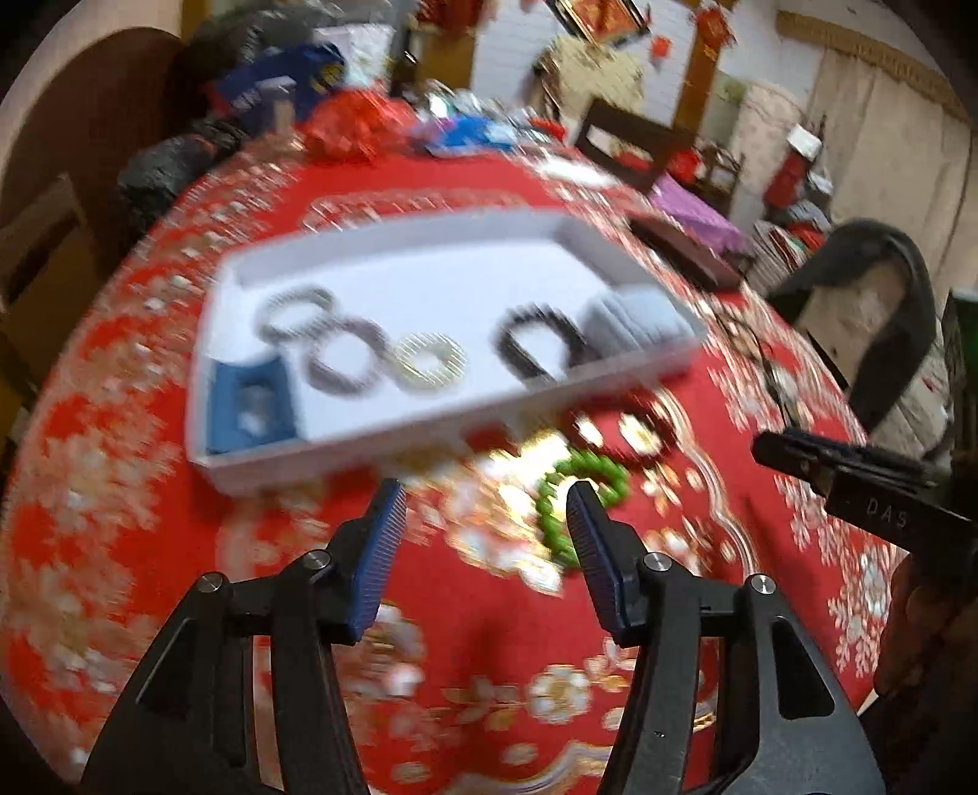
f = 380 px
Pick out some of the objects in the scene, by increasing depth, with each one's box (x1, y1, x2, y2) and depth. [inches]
1. green bead bracelet: [535, 449, 630, 569], 7.6 in
2. light blue folded cloth: [581, 285, 694, 358], 8.7 in
3. dark red bead bracelet: [558, 391, 677, 470], 8.9 in
4. black bead bracelet: [497, 305, 592, 380], 9.4 in
5. gray bead bracelet: [257, 287, 336, 344], 10.4 in
6. white tray: [186, 209, 705, 495], 12.0 in
7. red plastic bag: [305, 89, 417, 162], 19.7 in
8. wooden chair: [575, 97, 695, 194], 24.0 in
9. red plastic bag: [530, 117, 567, 143], 49.3 in
10. red plastic bag: [615, 151, 653, 172], 88.6 in
11. wooden chair: [691, 144, 745, 218], 94.3 in
12. red plastic bag: [667, 148, 702, 185], 96.6 in

